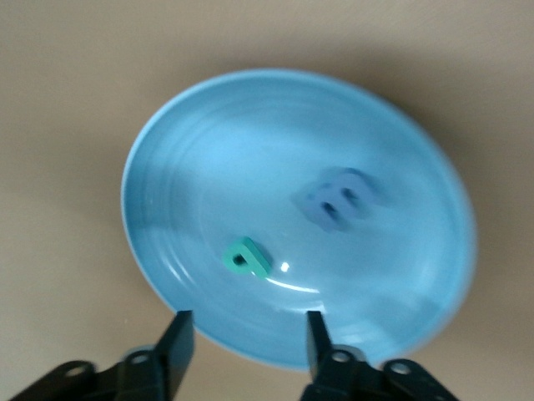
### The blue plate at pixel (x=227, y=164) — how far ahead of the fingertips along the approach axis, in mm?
32

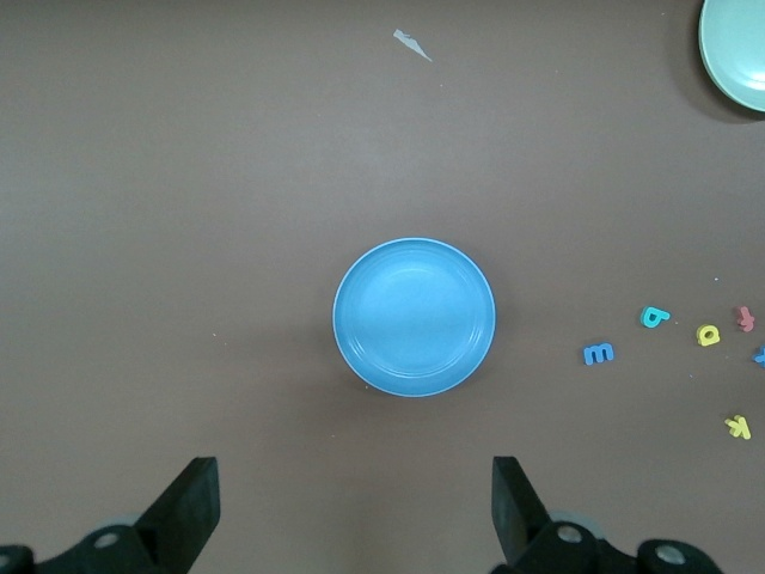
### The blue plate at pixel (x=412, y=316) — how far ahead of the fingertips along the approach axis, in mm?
421

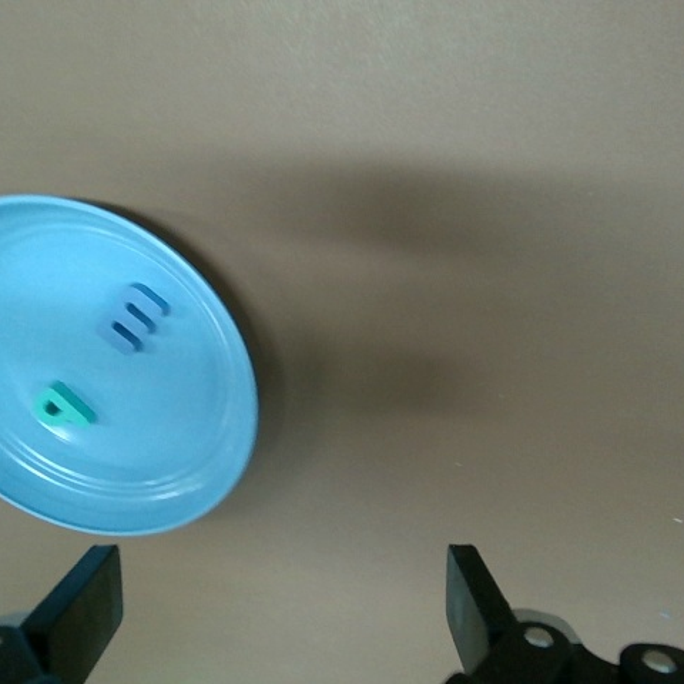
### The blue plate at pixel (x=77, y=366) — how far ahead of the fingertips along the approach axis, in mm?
147

